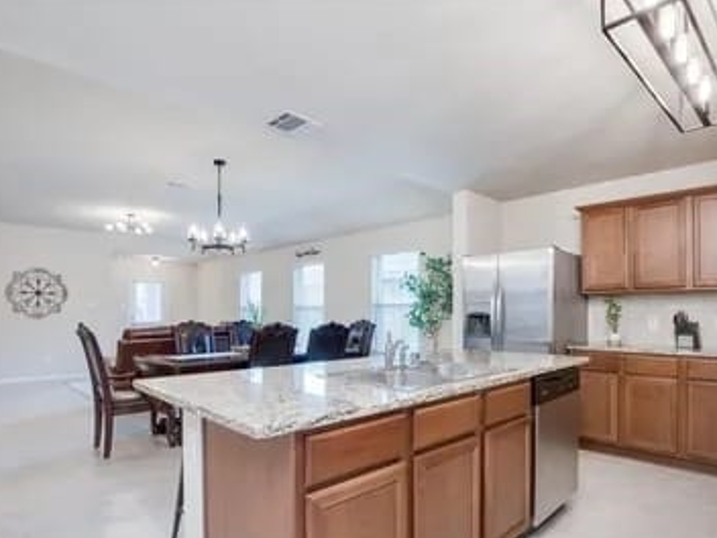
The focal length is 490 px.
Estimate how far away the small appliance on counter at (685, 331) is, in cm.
408.2
